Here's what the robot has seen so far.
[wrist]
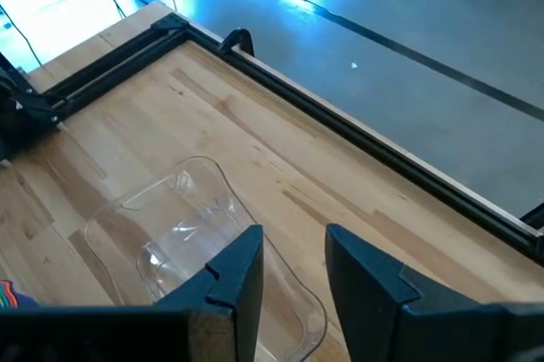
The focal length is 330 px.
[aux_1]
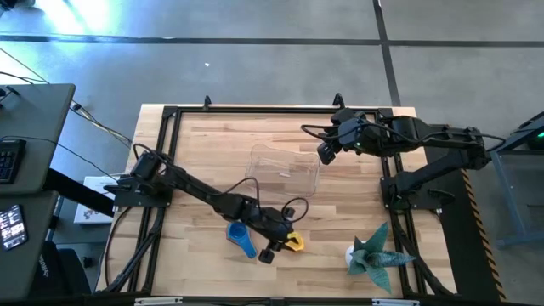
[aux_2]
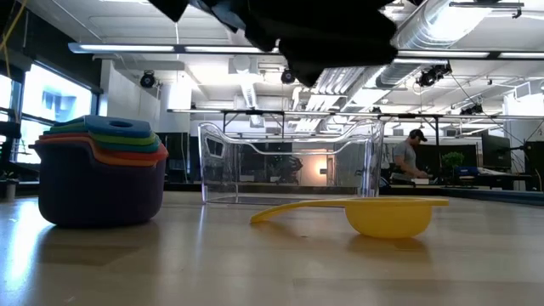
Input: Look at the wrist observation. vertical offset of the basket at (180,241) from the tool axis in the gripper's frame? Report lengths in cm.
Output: down: 18.5 cm
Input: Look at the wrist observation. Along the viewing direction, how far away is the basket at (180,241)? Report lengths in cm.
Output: 46.0 cm
